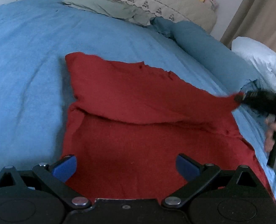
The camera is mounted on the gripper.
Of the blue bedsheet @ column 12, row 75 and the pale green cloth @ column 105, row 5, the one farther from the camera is the pale green cloth.
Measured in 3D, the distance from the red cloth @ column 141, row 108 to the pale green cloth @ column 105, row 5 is 1059 millimetres.
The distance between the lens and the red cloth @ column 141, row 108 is 232 millimetres.
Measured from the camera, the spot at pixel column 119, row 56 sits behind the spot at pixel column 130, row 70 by 57 millimetres.
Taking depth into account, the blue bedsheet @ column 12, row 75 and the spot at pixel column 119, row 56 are 260 millimetres apart.
